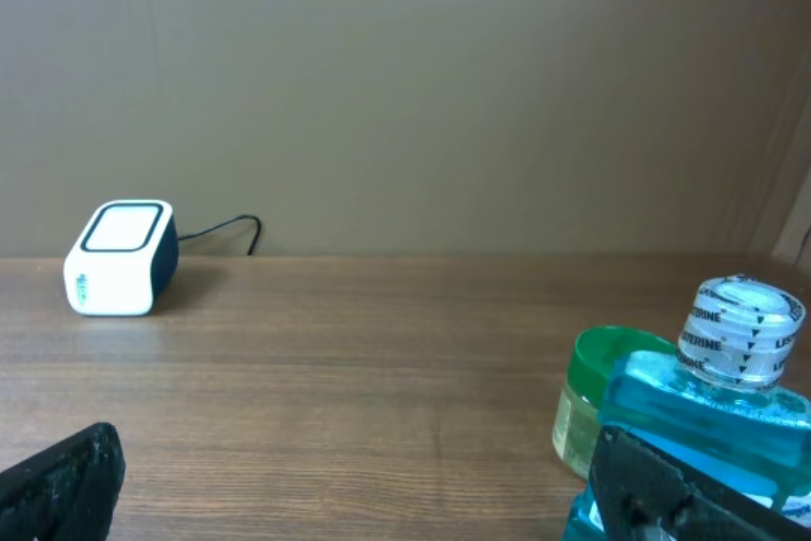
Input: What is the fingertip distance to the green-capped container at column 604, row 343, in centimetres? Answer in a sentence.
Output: Measured at the fingertips, my distance to the green-capped container at column 604, row 343 is 26.3 cm.
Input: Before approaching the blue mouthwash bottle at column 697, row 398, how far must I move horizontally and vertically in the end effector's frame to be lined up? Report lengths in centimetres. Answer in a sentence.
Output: In gripper coordinates, pointing the fingers straight at the blue mouthwash bottle at column 697, row 398 calls for a shift of 13.3 cm right and 5.3 cm down.
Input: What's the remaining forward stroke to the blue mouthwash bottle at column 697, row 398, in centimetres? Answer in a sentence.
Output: Moving straight along its axis, the tool tip reaches the level of the blue mouthwash bottle at column 697, row 398 after 8.0 cm.
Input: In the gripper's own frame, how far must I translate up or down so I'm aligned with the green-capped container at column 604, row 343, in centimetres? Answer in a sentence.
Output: The gripper's vertical error to the green-capped container at column 604, row 343, expressed in its own frame, is 9.8 cm down.
